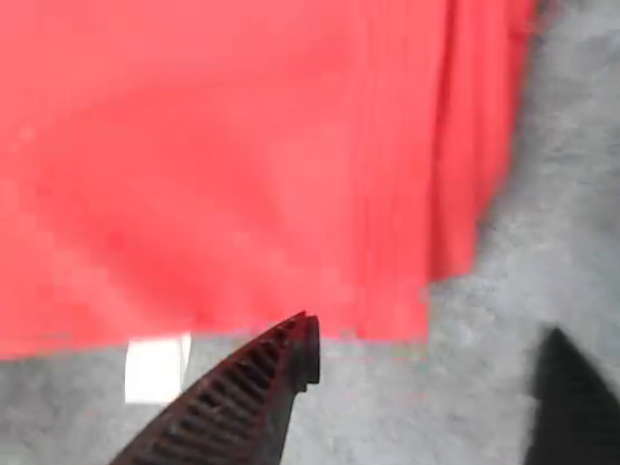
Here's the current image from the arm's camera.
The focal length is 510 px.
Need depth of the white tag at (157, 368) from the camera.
Relative to the camera, the white tag at (157, 368) sits at a depth of 18.2 cm.

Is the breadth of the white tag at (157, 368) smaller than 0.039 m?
Yep

